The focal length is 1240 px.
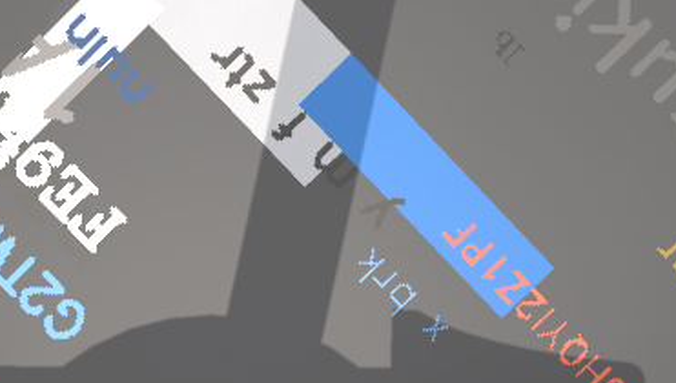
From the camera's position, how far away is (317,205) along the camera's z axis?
23.0cm

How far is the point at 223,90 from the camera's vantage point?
0.753 feet

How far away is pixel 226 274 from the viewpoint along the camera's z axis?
0.753 feet

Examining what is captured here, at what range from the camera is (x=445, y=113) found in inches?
9.12

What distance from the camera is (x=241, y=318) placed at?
9.04 inches

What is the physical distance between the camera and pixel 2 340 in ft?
0.75

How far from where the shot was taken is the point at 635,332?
0.23 metres

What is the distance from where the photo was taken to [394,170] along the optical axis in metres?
0.23

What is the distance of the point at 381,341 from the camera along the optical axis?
0.23 metres
